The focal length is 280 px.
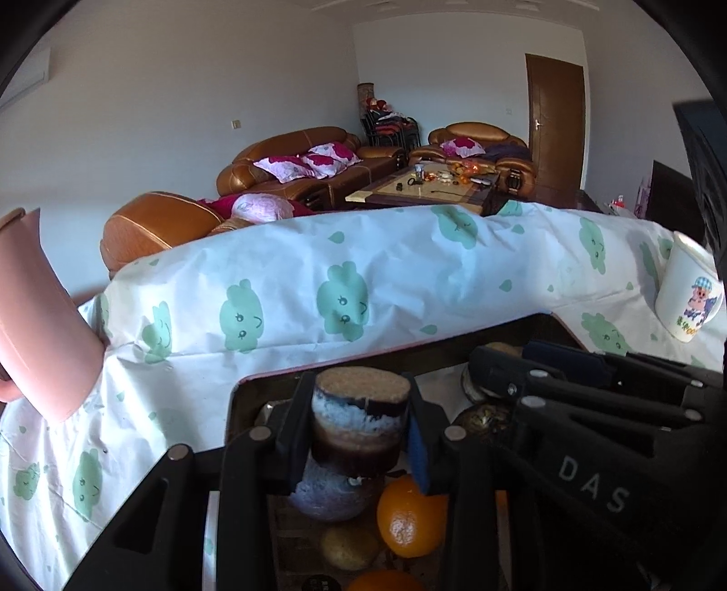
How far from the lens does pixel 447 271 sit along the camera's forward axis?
229 mm

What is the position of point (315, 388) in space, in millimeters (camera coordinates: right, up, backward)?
(-14, -28, -96)

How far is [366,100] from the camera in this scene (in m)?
3.37

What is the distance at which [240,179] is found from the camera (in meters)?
2.04

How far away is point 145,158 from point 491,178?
271.8 centimetres

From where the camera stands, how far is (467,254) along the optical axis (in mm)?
224

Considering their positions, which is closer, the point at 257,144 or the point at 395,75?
the point at 257,144

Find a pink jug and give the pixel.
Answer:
(41, 328)

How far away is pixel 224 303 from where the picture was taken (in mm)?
233

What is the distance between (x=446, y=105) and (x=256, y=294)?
4401 mm

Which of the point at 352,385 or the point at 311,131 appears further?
the point at 311,131

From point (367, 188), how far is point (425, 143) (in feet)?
9.33

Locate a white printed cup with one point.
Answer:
(688, 291)

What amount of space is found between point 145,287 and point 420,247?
0.915ft

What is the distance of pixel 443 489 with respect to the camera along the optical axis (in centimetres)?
6.2

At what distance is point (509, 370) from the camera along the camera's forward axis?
98 mm

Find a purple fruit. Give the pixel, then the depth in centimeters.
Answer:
(327, 498), 9.2 centimeters

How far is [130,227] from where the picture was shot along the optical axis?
0.85 m

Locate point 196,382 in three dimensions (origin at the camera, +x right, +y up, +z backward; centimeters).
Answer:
(-13.0, -5.9, -19.6)

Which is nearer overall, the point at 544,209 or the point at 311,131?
the point at 544,209
